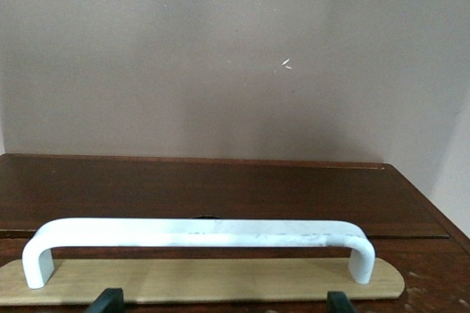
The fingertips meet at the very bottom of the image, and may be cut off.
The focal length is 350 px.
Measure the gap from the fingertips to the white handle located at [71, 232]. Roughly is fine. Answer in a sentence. The white handle located at [71, 232] sits 0.08m from the gripper's fingertips.
